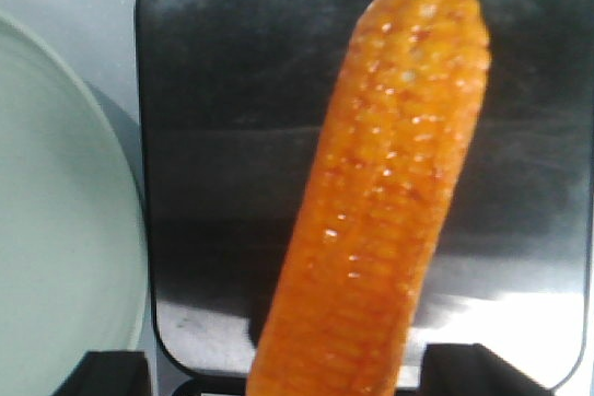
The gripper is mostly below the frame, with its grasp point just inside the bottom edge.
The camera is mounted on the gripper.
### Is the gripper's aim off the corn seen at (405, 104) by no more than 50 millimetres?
no

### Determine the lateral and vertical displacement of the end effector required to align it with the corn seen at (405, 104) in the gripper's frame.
Move the gripper 28 millimetres right and 56 millimetres up.

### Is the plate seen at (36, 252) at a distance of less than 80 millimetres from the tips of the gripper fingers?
no

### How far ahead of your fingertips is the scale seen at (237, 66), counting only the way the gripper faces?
Roughly 77 millimetres ahead of the tips.

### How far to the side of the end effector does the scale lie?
14 millimetres left, roughly.

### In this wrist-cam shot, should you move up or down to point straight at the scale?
Shift up.

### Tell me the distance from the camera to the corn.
The corn sits about 125 millimetres away.

